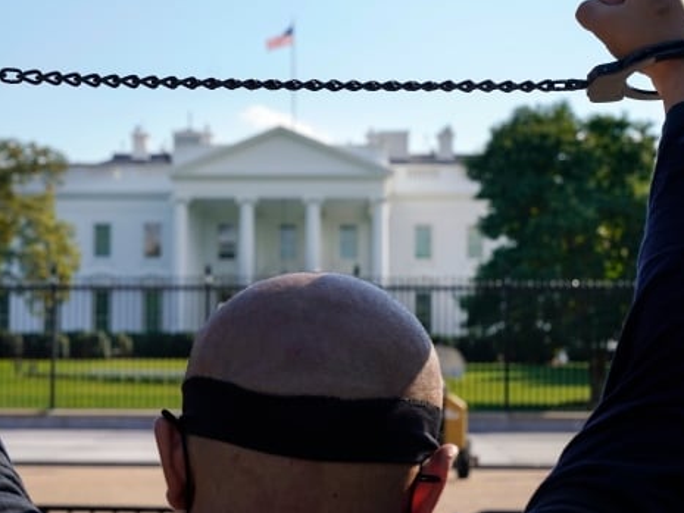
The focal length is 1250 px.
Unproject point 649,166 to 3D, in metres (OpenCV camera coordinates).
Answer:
(8.49, -2.48, 35.33)

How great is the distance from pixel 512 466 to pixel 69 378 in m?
23.4

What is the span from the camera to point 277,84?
1.74 metres

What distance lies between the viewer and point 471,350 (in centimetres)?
4190

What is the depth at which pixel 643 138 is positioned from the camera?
36663 mm

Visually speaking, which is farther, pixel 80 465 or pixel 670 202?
pixel 80 465

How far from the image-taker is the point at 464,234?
68.9 metres

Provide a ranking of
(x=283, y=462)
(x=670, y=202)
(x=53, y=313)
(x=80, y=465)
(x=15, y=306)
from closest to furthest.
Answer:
(x=283, y=462), (x=670, y=202), (x=80, y=465), (x=53, y=313), (x=15, y=306)

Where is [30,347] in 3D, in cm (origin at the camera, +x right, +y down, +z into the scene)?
(-1111, 325, 4409)

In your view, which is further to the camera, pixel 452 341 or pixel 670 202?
pixel 452 341

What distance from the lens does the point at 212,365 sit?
48.9 inches

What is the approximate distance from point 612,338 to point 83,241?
44.8m

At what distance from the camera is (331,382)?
1.20m

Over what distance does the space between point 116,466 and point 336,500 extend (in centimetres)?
1664

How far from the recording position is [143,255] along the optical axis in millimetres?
69650

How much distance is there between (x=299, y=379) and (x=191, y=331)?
50860 millimetres

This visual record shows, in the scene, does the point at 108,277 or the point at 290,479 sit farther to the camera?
the point at 108,277

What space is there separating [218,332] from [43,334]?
142 feet

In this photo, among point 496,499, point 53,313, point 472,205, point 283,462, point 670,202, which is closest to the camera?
point 283,462

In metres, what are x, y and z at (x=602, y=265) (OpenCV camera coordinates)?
(7.26, 0.25, 35.57)

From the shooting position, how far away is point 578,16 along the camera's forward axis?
5.18 feet

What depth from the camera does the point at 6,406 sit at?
87.9ft

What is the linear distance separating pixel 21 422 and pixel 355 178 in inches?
1794
